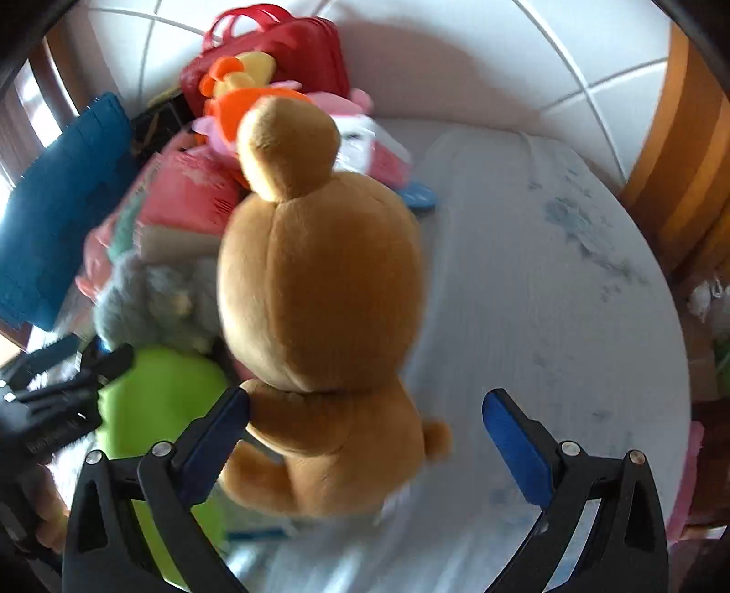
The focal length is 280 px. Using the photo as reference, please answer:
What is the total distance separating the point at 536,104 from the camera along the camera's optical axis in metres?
0.333

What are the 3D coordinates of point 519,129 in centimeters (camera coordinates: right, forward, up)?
(29.7, 39.3, 34.3)

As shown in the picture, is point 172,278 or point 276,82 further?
point 276,82

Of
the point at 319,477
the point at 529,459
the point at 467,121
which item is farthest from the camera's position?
the point at 467,121

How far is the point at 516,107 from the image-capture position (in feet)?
1.171

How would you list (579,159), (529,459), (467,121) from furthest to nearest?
(467,121), (579,159), (529,459)

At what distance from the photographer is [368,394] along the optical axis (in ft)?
0.351

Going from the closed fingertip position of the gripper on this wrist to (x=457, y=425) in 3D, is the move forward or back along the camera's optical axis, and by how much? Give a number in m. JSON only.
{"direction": "forward", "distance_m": 0.068}

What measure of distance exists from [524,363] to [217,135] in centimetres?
33.4

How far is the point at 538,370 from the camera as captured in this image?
206mm

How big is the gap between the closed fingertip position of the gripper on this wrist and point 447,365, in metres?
0.115

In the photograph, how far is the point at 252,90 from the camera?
7.50 inches

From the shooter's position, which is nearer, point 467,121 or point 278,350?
point 278,350

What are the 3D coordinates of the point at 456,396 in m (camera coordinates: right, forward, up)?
(0.073, 0.208, -0.070)

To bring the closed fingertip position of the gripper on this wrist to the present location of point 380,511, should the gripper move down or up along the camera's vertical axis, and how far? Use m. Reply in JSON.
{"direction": "down", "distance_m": 0.116}

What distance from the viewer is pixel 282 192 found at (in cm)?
8.2

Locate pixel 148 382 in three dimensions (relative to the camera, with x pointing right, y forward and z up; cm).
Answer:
(-15.4, 15.1, -5.3)

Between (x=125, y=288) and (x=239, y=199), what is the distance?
0.133 m

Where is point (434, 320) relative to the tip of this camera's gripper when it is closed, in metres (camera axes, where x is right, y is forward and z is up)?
(0.061, 0.112, 0.027)

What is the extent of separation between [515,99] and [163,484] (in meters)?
0.609

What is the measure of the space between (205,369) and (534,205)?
0.406 m

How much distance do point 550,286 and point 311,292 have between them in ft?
0.853

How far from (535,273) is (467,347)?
0.116 m

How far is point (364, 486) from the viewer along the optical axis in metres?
0.100

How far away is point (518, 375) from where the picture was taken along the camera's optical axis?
0.207m

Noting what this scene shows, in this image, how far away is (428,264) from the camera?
0.885 feet

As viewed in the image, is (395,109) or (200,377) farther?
(395,109)
